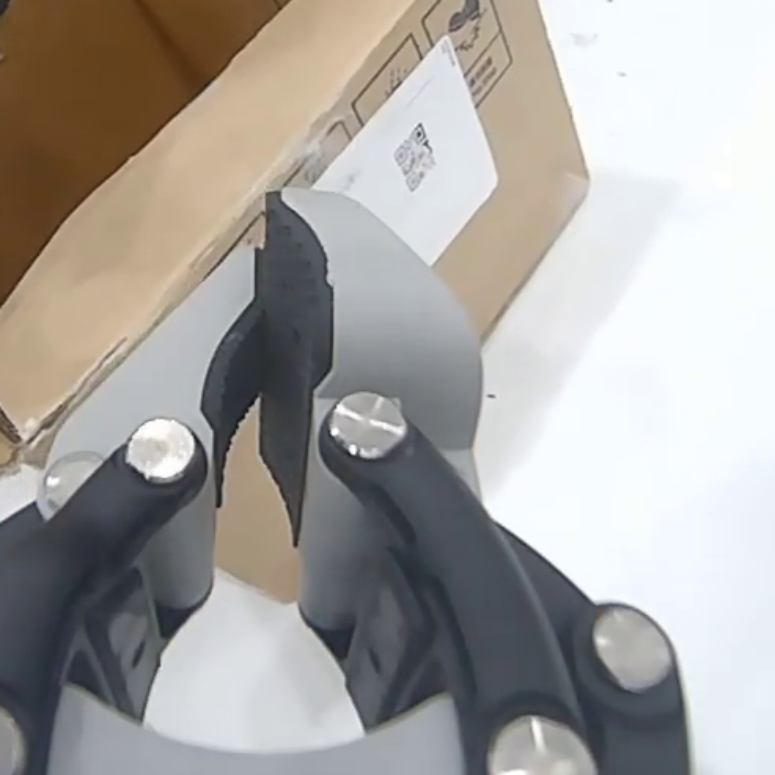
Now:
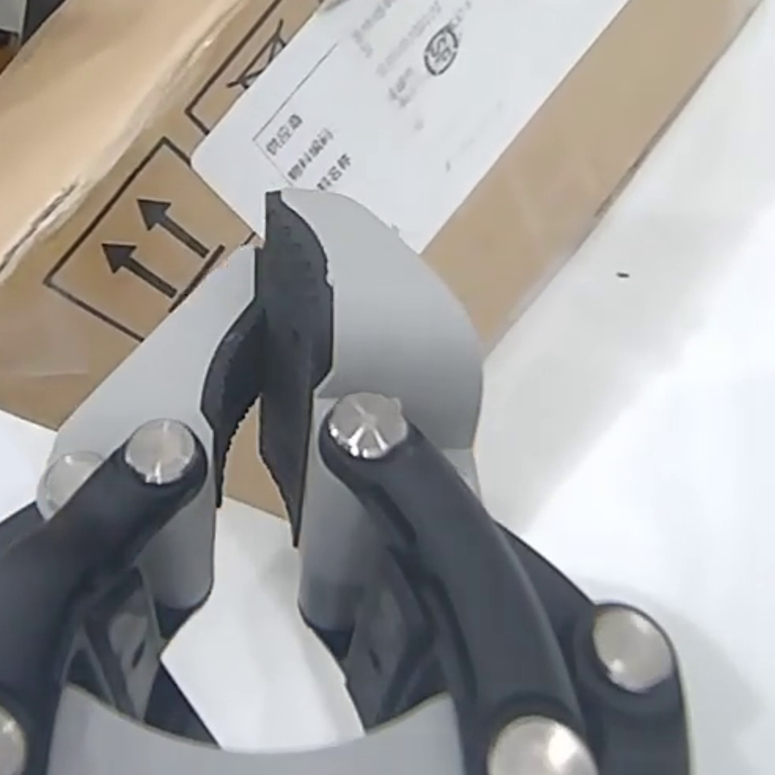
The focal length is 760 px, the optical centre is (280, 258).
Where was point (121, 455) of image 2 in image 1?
on the gripper
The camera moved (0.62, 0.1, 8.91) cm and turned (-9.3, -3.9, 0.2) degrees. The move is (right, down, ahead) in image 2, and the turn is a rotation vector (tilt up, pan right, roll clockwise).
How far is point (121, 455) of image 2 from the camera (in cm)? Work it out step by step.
In image 1: it moves with the camera, so can't triangulate
Estimated depth ~ 8.7 cm
